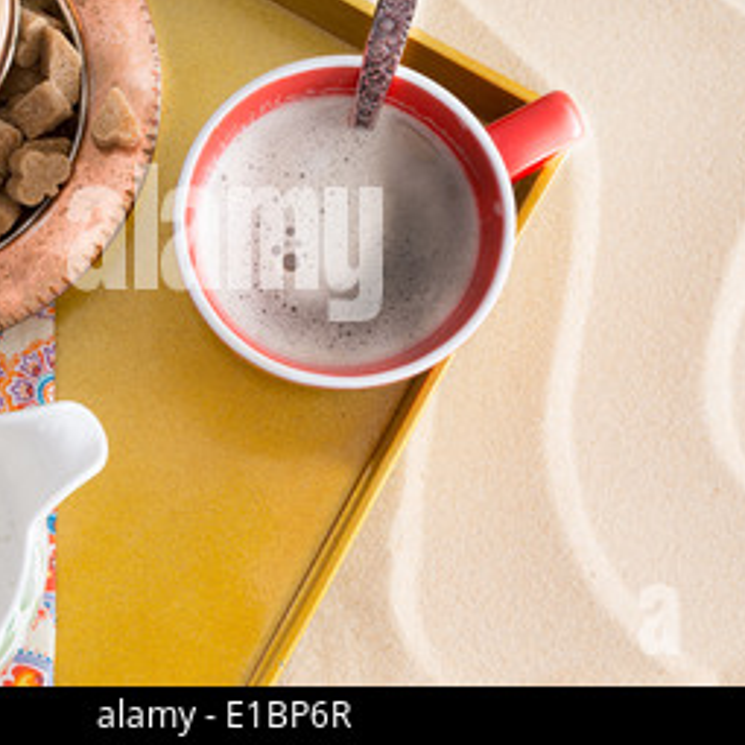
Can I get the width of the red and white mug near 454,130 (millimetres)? Approx. 89 mm
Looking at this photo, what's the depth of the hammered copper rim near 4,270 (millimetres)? Approx. 484 mm
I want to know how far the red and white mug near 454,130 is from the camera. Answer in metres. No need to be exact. Approx. 0.48 m
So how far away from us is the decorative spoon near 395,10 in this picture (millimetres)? Approx. 441 mm
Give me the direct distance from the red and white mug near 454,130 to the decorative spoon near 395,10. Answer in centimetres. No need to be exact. Approx. 5 cm
